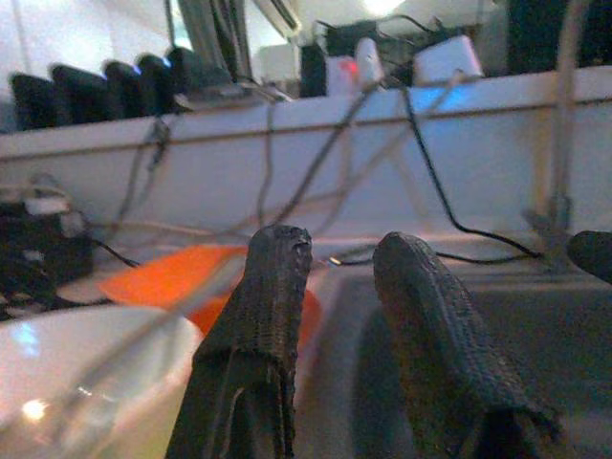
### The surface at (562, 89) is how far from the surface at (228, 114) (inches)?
About 16.4 in apart.

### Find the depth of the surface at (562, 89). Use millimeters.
The surface at (562, 89) sits about 427 mm away.

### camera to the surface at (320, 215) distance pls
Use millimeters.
Looks like 552 mm.

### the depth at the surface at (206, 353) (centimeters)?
6.4 cm, roughly.

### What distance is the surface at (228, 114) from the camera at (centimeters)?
54.6 cm, roughly.

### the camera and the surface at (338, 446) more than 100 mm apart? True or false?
True.

